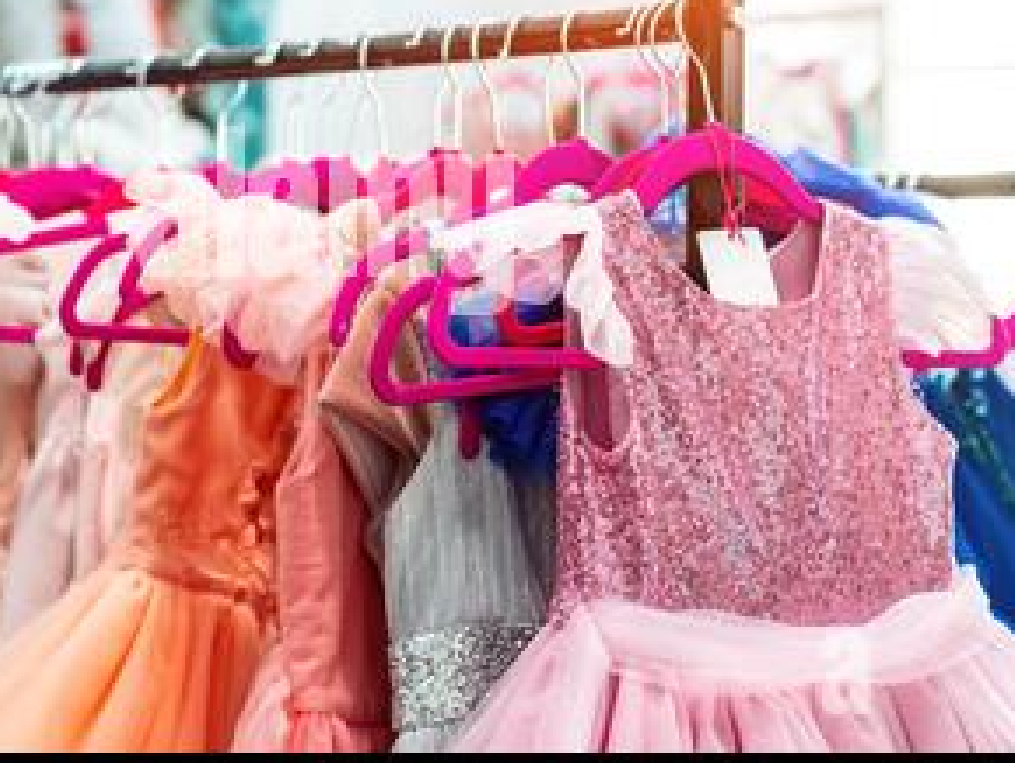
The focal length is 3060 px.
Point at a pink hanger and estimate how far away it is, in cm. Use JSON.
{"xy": [722, 162], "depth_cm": 286.1}
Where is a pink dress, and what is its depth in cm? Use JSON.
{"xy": [764, 540], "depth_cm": 279.9}
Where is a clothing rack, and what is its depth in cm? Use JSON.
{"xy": [299, 61], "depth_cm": 324.8}
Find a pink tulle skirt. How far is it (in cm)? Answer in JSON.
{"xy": [782, 684], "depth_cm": 270.0}
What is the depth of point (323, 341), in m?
3.02
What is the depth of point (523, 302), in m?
2.84
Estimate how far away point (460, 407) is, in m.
2.89
